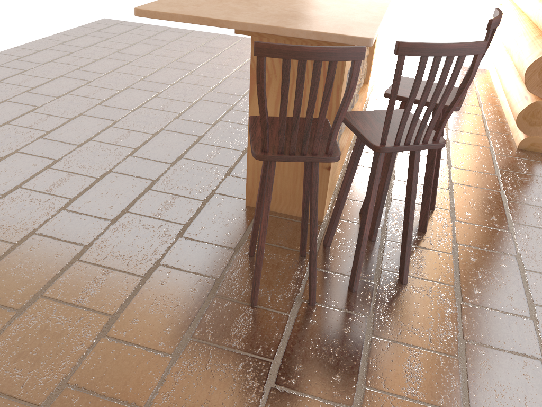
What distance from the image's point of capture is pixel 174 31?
281 inches

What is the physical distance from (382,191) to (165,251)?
4.26 ft

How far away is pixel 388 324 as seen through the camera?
92.4 inches

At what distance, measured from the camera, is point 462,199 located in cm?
343

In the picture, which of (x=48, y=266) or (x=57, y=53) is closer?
(x=48, y=266)

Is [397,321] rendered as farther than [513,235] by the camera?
No

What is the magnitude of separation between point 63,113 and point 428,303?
3548mm

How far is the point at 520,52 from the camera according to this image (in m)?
4.29

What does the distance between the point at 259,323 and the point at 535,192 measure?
2.52m

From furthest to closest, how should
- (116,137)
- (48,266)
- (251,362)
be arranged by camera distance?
(116,137) > (48,266) > (251,362)

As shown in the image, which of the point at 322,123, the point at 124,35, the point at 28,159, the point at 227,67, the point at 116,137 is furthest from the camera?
the point at 124,35

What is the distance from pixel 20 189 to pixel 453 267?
2.84 metres

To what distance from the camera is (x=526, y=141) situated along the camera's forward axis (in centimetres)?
419

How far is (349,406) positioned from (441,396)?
411 millimetres

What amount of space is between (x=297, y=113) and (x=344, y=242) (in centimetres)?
127

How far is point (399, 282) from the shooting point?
2.62m

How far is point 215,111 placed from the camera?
4555 millimetres

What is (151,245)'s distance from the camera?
2764mm

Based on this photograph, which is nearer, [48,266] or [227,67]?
[48,266]

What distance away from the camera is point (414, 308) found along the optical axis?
2.46m

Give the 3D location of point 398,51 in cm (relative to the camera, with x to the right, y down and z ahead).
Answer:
(49, -59, 181)

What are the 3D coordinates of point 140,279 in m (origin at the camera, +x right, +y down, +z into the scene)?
(-0.70, 0.40, 2.52)

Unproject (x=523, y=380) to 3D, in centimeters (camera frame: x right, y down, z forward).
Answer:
(113, 80, 211)
